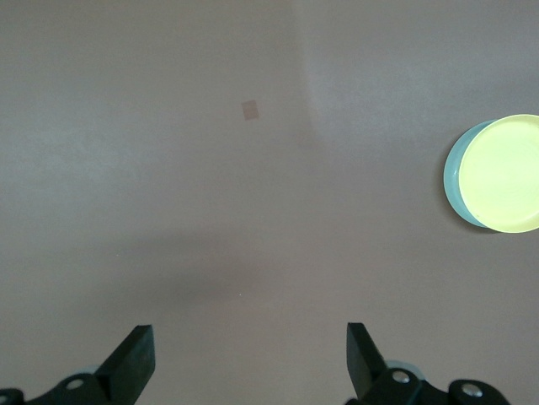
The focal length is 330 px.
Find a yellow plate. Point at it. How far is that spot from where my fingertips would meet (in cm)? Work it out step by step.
Where the fingertips would meet: pixel (251, 329), depth: about 16.4 cm
Yellow plate: pixel (498, 172), depth: about 52.8 cm
Ahead = object depth - fingertip depth = 52.8 - 16.4 = 36.4 cm
Right of the fingertips: about 38.1 cm
Down from the fingertips: about -11.7 cm
Total distance = sqrt(ahead^2 + right^2 + down^2) = sqrt(36.4^2 + 38.1^2 + (-11.7)^2) = 54.0 cm
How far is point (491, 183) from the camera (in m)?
0.53
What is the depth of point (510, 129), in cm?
51.6
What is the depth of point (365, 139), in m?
0.54
